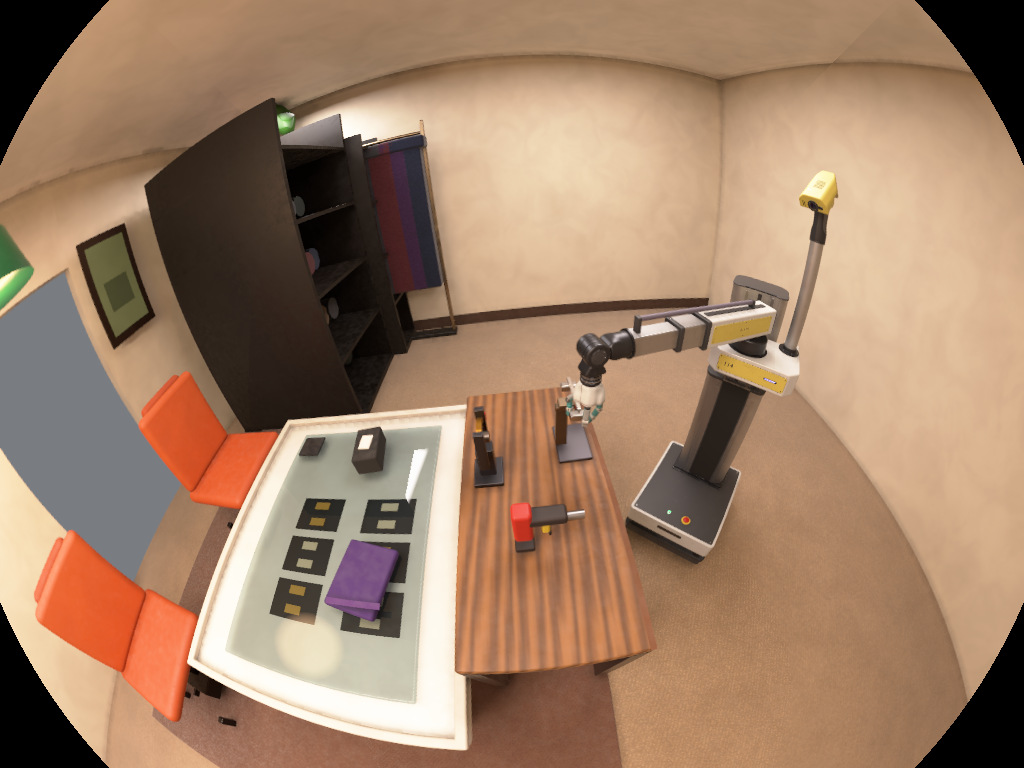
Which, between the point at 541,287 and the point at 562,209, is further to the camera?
the point at 541,287

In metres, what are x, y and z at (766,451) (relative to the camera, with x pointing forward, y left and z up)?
(1.931, -1.863, -0.494)

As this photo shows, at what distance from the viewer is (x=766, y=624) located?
1032 millimetres

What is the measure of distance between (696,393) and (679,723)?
2393 mm

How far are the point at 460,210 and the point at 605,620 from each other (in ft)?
11.560

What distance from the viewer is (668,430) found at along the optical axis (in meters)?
2.248

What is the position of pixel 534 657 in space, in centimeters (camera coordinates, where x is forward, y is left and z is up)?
(61.8, -5.4, -65.7)

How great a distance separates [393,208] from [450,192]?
0.635 metres

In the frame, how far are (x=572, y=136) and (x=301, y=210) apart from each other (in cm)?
271.5

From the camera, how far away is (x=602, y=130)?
8.736 ft

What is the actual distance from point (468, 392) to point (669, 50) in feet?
12.352

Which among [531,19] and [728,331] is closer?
[728,331]

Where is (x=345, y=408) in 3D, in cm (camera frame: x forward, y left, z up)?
(249.9, 135.6, -19.9)

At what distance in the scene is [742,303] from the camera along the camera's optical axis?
0.870 metres

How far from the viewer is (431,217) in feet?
9.549

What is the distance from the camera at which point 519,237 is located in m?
3.354

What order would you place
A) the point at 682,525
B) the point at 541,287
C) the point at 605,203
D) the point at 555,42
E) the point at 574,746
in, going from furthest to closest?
the point at 541,287, the point at 605,203, the point at 555,42, the point at 682,525, the point at 574,746

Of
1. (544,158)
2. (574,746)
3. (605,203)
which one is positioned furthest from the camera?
(605,203)

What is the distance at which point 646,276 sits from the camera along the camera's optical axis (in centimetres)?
366.0

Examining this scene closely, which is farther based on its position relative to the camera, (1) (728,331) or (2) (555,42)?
(2) (555,42)

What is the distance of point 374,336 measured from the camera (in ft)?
10.821

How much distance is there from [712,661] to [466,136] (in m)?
4.337

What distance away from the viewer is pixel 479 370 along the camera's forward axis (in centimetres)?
309.0
